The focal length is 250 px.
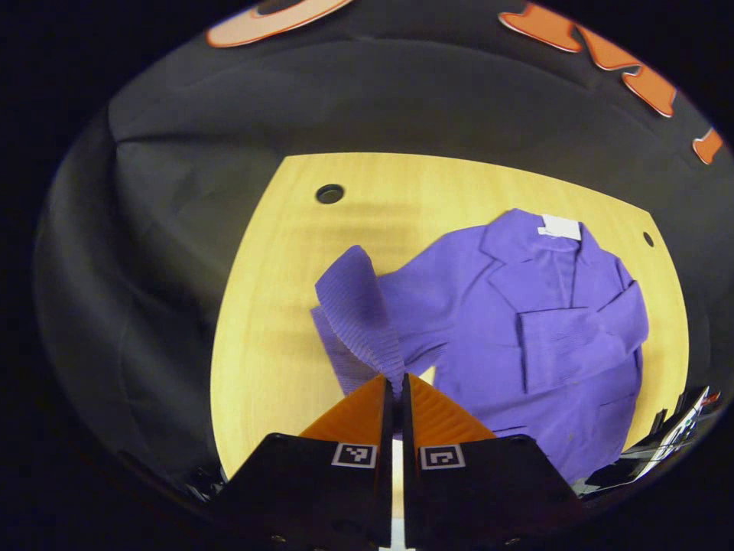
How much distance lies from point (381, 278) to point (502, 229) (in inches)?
9.40

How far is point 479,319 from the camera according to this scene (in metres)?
0.31

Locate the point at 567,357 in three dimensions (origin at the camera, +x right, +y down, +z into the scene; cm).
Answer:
(29.9, 14.3, 25.7)

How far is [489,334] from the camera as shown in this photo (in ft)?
0.98

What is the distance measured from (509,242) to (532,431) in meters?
0.35

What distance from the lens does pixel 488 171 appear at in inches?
18.02

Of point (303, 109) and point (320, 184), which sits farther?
point (320, 184)

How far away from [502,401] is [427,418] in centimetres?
25.6

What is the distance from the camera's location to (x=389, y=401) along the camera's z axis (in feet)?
0.36

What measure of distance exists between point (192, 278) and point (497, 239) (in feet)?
3.13

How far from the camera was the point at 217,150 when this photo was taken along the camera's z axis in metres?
0.45

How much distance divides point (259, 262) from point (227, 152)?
0.38 metres

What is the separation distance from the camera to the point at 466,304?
32.3 centimetres

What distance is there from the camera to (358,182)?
456 mm

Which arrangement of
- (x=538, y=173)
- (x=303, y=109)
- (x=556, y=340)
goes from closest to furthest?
(x=556, y=340)
(x=303, y=109)
(x=538, y=173)

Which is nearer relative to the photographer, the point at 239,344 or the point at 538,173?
the point at 239,344

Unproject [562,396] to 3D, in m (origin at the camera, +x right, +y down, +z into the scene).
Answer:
(0.280, 0.206, 0.230)

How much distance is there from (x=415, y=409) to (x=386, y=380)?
0.04 meters

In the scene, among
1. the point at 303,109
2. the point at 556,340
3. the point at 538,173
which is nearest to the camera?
the point at 556,340

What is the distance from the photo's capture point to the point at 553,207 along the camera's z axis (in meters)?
0.41

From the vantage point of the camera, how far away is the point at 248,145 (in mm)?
454

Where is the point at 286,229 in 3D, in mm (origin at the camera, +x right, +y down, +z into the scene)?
(-145, -91, 414)

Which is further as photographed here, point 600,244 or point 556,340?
point 600,244
